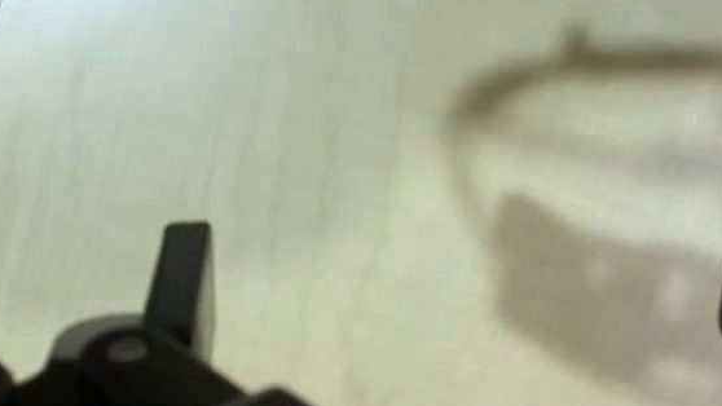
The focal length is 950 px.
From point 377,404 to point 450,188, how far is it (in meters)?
0.09

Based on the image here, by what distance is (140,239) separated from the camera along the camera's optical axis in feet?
1.13

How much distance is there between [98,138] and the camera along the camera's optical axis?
33.8 cm

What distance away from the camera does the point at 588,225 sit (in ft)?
1.13

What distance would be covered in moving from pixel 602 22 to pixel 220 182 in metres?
0.14

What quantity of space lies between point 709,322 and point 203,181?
0.19 m

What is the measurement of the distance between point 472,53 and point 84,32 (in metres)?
0.14

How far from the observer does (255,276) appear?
0.35m

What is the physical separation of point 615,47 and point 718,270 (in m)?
0.09

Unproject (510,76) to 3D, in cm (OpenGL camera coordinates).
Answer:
(5.1, 4.4, -33.2)

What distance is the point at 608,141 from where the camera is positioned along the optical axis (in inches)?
13.26

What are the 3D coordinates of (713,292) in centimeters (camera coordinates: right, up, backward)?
(12.4, -3.2, -34.8)

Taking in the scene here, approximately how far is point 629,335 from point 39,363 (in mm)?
219

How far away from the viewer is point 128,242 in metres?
0.35

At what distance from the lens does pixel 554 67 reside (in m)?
0.33

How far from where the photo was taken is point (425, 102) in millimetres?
334

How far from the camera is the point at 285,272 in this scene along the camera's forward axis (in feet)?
1.14

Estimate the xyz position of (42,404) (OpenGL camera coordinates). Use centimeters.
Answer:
(-3.8, -2.4, -11.1)
